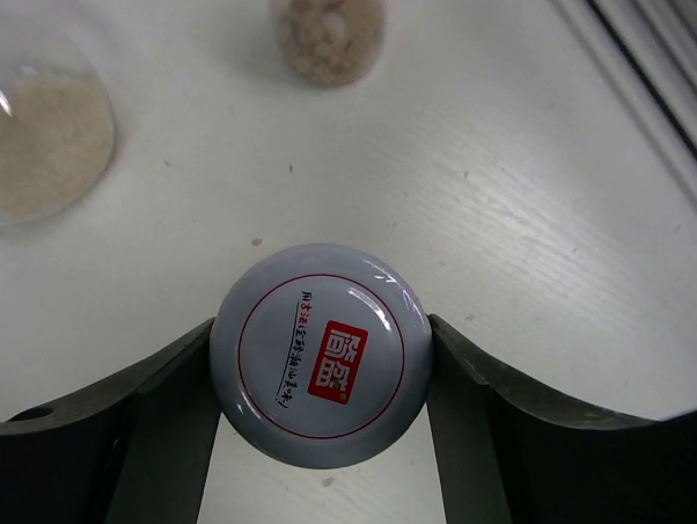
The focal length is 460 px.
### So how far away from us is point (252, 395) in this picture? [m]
0.120 m

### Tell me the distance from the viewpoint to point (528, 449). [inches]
2.5 in

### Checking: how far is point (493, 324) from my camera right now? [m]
0.262 m

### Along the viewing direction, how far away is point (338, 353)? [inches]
4.7 in

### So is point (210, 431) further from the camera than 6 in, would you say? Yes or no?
no

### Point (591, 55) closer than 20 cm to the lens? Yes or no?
no

